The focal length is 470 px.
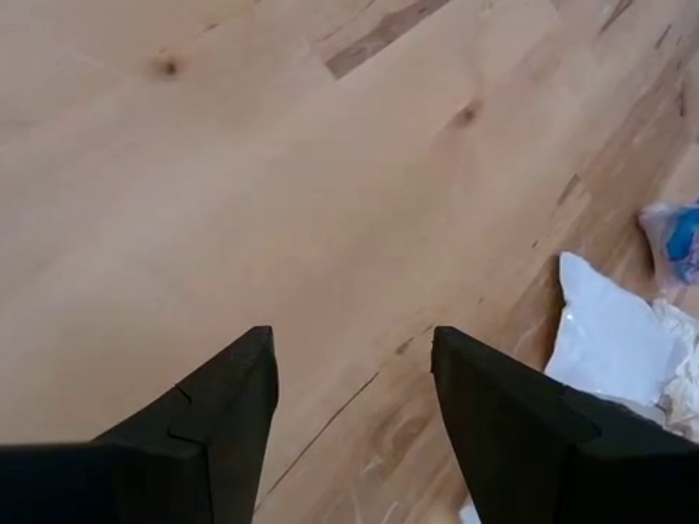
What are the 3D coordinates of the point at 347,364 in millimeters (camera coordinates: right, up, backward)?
(-1, -40, -184)

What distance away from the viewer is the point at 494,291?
0.750 ft

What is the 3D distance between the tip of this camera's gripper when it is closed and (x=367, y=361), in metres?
0.082

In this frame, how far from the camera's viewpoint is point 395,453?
18.9cm

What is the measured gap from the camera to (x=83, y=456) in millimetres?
33

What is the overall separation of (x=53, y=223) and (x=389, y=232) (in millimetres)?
126

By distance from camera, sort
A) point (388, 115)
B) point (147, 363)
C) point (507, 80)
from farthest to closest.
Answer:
point (507, 80), point (388, 115), point (147, 363)

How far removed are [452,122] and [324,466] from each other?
165mm

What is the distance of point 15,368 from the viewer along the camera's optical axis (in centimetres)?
13.0

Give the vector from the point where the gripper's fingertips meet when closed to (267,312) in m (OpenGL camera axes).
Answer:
(-0.032, 0.002, -0.061)

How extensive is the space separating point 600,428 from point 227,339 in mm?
124

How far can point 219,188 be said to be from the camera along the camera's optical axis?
16.9cm

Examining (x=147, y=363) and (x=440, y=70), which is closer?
(x=147, y=363)

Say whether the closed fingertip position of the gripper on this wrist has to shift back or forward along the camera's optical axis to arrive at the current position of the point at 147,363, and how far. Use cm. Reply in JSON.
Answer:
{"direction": "forward", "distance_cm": 3.8}

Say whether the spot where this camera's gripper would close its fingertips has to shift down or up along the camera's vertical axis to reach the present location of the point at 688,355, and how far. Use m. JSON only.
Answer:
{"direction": "down", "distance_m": 0.032}

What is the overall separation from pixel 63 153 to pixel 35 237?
1.14 inches

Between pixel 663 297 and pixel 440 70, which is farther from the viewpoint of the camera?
pixel 663 297

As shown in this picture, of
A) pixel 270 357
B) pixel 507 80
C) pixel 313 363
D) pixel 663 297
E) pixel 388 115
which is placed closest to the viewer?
pixel 270 357

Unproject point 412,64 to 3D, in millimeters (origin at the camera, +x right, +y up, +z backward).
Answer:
(29, 93, -225)

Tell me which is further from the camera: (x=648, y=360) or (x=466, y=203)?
(x=648, y=360)

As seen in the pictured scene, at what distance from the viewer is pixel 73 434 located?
134 mm

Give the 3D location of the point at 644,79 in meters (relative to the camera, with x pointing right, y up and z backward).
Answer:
(0.193, 0.120, -0.324)

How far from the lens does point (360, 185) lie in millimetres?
200

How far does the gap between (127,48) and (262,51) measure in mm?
51

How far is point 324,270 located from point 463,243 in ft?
0.244

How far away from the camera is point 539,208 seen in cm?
25.3

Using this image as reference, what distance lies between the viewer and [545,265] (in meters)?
0.249
